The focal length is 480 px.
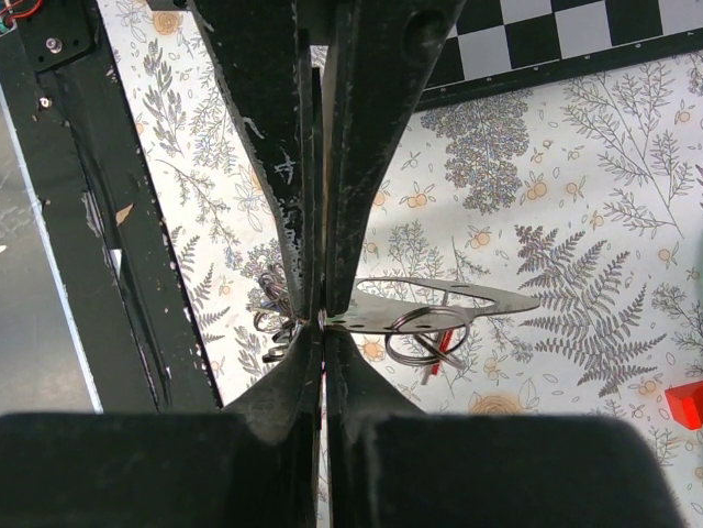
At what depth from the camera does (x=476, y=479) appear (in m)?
0.031

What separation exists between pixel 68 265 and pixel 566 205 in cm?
46.1

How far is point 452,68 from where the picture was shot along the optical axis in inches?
15.02

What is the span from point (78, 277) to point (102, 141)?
0.443ft

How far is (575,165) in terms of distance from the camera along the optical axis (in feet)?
1.288

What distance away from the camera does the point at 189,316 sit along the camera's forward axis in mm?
442

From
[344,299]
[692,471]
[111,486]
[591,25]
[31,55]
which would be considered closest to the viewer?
[111,486]

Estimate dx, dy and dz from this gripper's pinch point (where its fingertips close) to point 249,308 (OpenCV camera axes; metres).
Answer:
(-0.085, 0.021, 0.283)

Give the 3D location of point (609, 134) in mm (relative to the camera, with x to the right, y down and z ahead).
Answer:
(205, -103, 388)

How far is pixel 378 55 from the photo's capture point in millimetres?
86

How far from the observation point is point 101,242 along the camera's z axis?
0.447 m

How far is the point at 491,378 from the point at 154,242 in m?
0.330

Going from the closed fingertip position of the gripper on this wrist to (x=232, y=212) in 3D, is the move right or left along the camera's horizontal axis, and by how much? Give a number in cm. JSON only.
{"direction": "left", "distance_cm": 10.1}

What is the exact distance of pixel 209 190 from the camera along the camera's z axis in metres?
0.434

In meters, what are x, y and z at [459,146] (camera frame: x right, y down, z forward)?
(0.090, -0.098, 0.404)

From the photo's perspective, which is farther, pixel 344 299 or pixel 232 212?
pixel 232 212

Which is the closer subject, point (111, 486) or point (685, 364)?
point (111, 486)

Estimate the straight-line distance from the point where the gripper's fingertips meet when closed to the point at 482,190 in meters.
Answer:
0.291

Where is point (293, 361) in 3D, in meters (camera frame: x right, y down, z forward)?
(-0.013, 0.021, 0.104)

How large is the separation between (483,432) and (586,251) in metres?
0.405

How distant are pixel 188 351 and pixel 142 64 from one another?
27.4 cm

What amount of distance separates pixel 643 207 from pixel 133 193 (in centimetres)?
44.4

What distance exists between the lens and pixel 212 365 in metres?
0.441

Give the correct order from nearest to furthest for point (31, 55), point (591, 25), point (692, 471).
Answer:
point (591, 25) → point (692, 471) → point (31, 55)

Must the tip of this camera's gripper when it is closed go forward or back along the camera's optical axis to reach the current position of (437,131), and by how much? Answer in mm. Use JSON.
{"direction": "forward", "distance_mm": 256}

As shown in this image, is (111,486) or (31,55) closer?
(111,486)

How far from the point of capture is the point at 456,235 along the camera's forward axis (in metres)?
0.407
